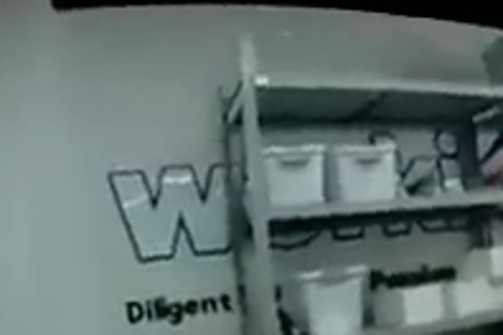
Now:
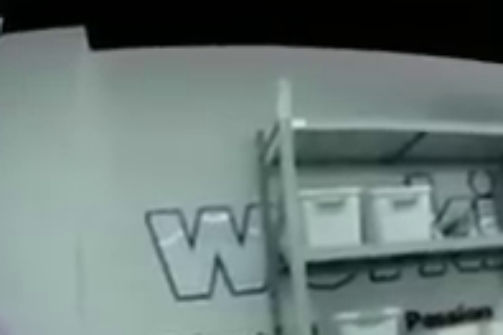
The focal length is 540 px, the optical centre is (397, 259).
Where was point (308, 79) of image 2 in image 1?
[273, 37]
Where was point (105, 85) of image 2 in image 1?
[68, 45]
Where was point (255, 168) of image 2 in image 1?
[218, 127]
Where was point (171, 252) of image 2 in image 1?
[134, 213]
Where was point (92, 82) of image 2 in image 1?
[55, 42]
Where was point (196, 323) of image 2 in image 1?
[159, 285]
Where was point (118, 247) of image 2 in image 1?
[80, 209]
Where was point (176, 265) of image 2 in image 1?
[139, 226]
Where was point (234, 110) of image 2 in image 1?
[197, 67]
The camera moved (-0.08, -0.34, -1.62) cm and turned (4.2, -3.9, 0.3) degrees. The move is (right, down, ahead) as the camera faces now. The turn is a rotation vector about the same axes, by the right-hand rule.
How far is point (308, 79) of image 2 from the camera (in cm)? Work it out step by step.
Same point in image 1: (273, 37)
Lens distortion: too large to triangulate
Depth ≈ 304.2 cm
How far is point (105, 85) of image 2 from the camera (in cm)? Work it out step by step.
Same point in image 1: (68, 45)
Lens distortion: too large to triangulate
Depth ≈ 250.1 cm
